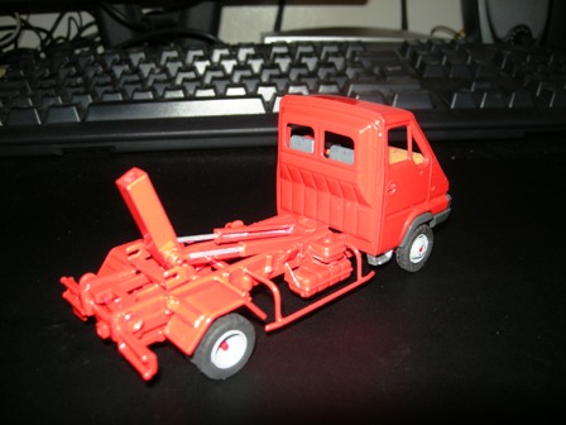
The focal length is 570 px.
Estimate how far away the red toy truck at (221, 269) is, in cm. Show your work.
Endpoints: (73, 313), (417, 119)
True size ≈ 11.3 cm
Apparent size = √((417 − 73)² + (313 − 119)²) = 395 px
Distance = focal length × true size ÷ apparent size = 570 × 11.3 ÷ 395 = 16.3 cm
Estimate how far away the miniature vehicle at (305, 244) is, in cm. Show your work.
Endpoints: (79, 318), (421, 126)
True size ≈ 11.2 cm
Apparent size = √((421 − 79)² + (318 − 126)²) = 392 px
Distance = focal length × true size ÷ apparent size = 570 × 11.2 ÷ 392 = 16.3 cm
